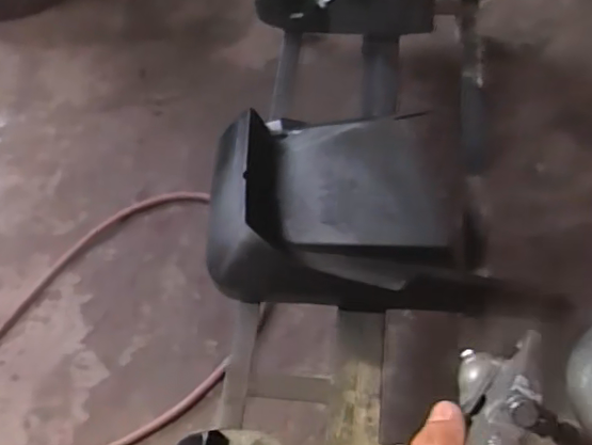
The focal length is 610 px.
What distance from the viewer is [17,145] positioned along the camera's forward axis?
123.8cm

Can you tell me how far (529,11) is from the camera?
1295 millimetres

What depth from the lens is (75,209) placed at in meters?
1.14

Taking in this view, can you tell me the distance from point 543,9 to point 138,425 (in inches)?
44.74

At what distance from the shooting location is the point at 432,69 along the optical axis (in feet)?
4.29

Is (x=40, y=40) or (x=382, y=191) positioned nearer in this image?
(x=382, y=191)

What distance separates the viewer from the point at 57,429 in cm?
93.3

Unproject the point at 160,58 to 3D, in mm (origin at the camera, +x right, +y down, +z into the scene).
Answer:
(-289, -351, 1300)

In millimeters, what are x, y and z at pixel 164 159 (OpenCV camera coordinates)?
(-249, -119, 1152)

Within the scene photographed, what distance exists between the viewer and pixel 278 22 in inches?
32.56

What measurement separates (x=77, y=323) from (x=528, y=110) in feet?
2.98

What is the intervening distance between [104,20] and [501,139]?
89.1 centimetres

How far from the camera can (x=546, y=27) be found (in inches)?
49.93

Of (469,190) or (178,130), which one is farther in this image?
(178,130)

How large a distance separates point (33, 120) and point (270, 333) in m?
0.69

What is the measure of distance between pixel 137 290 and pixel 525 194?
694 mm

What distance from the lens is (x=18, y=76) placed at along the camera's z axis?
1.33 m

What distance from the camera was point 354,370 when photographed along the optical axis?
2.006 ft

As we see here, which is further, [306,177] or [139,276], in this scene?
[139,276]

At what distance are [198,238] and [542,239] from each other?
0.59m

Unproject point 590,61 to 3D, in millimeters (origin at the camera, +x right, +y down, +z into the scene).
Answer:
(581, -318, 1212)

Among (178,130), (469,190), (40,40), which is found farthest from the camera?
(40,40)

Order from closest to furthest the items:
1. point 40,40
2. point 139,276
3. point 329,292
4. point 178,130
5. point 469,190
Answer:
point 329,292 < point 469,190 < point 139,276 < point 178,130 < point 40,40
